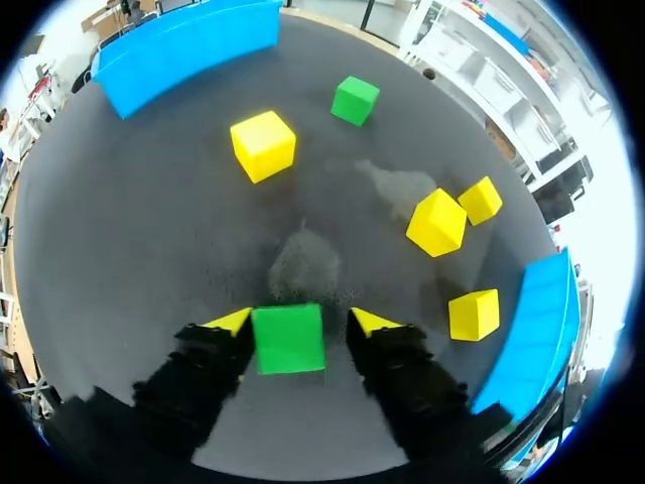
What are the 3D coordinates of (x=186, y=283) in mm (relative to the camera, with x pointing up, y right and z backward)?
(-28, -71, -107)

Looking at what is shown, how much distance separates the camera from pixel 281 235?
4.82 inches

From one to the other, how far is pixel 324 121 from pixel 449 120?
0.169 metres

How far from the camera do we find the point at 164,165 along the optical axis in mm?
125

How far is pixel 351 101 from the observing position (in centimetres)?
14.3

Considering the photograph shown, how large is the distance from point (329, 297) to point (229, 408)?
9.3 cm

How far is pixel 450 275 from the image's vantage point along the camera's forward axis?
13.0cm

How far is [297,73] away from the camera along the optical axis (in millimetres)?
173

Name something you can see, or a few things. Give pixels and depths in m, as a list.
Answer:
- green cube (289, 340): 0.081 m
- yellow cubes (264, 146): 0.108 m

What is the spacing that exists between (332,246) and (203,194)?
88mm

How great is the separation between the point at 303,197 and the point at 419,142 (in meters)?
0.125

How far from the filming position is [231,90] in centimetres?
15.5

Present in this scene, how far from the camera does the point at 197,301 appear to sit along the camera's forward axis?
0.105 metres

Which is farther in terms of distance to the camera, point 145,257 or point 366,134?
point 366,134

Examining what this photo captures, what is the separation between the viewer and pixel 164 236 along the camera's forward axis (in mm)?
112

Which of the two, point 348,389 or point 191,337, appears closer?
point 191,337

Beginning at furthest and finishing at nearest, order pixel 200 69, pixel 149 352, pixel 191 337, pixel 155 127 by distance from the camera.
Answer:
1. pixel 200 69
2. pixel 155 127
3. pixel 149 352
4. pixel 191 337

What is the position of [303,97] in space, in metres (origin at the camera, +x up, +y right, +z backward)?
(0.122, -0.006, -0.161)
